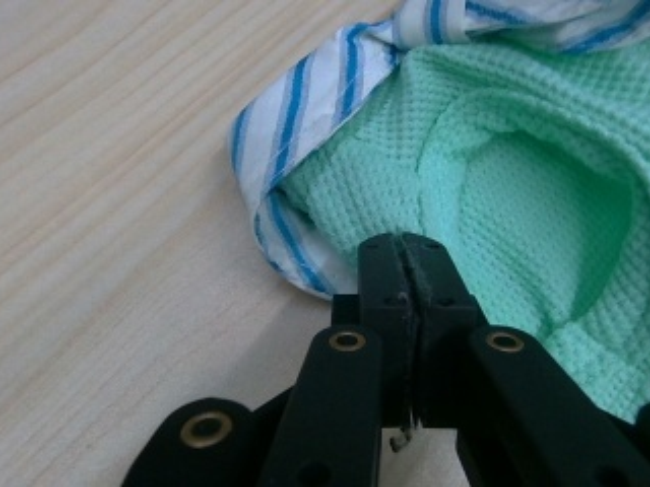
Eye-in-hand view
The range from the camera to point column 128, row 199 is 128 millimetres.
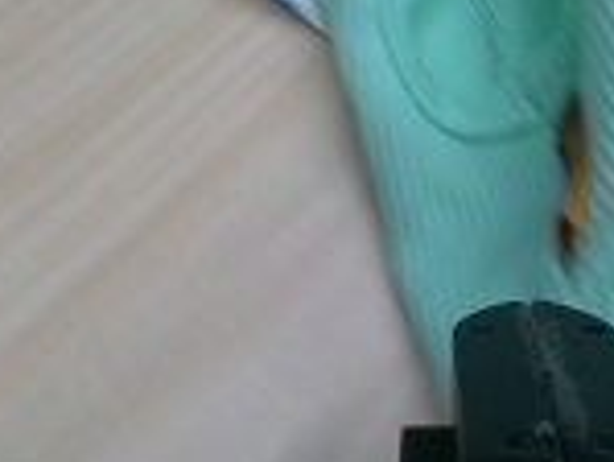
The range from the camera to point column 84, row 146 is 194 millimetres.
